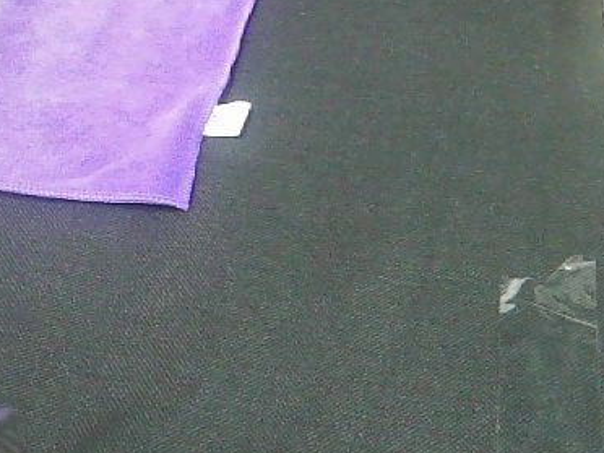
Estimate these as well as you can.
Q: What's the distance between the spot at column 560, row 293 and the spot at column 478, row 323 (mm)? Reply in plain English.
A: approx 44 mm
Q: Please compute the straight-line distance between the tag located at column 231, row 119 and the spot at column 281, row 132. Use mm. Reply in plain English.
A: Roughly 29 mm.
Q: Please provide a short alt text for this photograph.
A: Purple cloth and clear plastic on dark fabric
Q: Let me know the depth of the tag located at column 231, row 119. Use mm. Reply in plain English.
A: Roughly 448 mm.
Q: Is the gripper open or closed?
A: It cannot be determined from this view.
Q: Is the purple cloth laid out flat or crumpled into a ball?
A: The purple cloth is laid out flat.
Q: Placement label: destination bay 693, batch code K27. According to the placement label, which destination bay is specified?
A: The label specifies destination bay 693.
